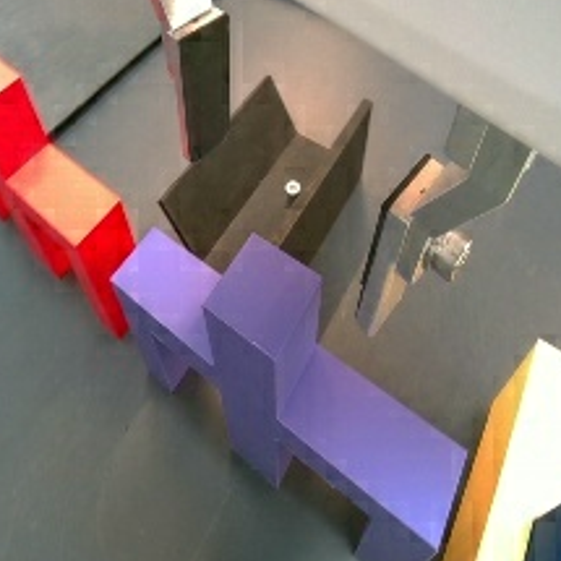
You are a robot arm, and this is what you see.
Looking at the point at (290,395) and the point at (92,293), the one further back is the point at (92,293).
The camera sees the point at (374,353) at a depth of 24 cm.
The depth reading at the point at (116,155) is 33 cm.
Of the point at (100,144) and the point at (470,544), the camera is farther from the point at (100,144).
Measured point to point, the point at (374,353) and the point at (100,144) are 25 cm apart.
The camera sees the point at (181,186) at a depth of 26 cm.
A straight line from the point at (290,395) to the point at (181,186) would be 14 cm long.
